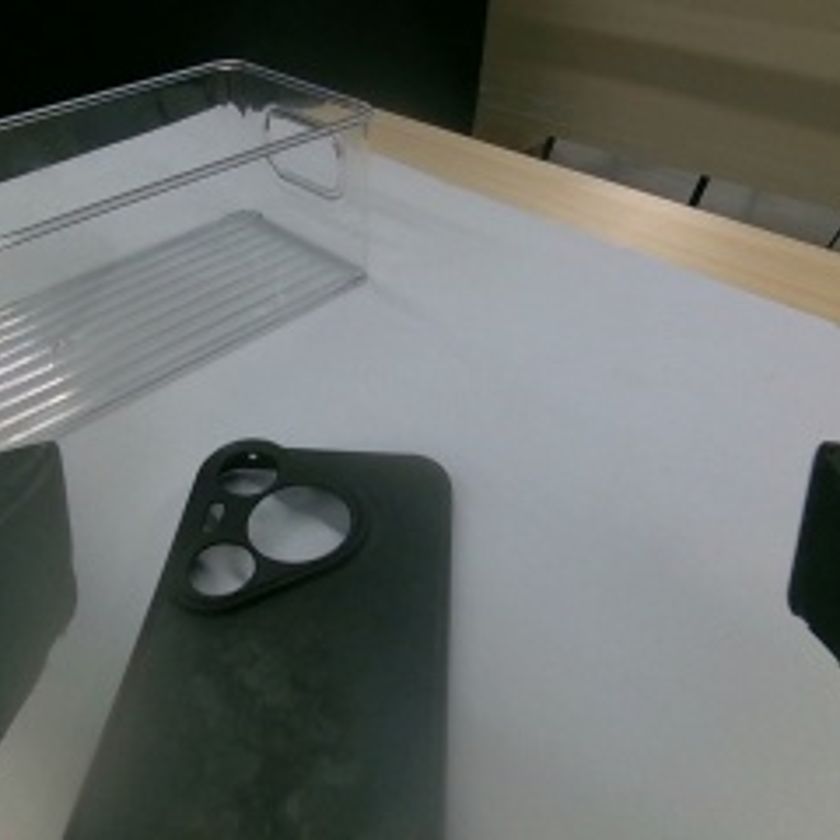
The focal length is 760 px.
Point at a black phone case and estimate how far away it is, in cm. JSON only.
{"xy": [274, 740], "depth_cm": 16.5}
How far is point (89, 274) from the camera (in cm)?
23.9
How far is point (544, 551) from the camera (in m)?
0.217
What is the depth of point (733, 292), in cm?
31.2
